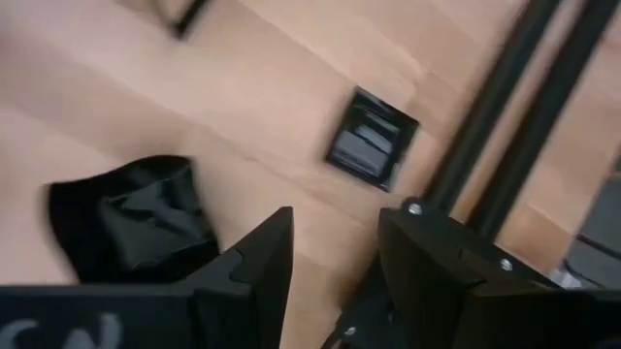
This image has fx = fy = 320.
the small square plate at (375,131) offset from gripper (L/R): 1.7 inches to the right
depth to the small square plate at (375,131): 10.2 inches
